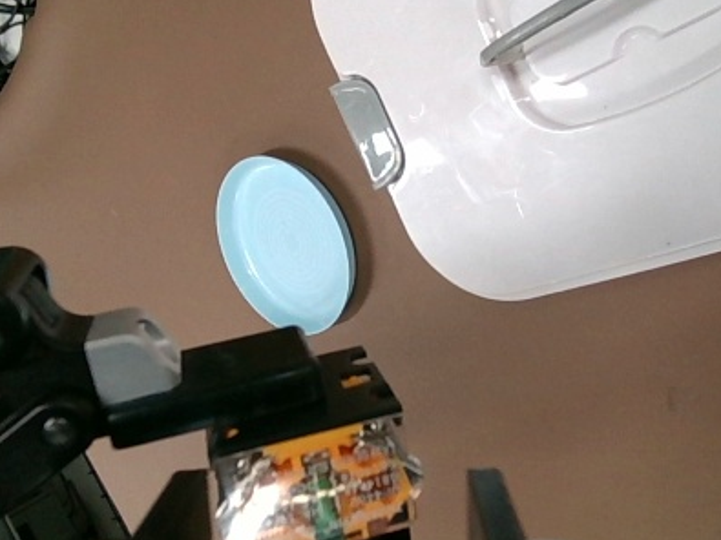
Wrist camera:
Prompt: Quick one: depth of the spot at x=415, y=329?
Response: Roughly 64.9 cm.

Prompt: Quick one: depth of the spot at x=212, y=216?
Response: Roughly 78.5 cm.

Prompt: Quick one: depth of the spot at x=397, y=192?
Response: Roughly 40.4 cm.

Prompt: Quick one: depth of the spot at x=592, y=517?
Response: Roughly 59.3 cm.

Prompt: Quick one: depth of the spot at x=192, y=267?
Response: Roughly 84.7 cm.

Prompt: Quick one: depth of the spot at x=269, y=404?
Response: Roughly 22.6 cm.

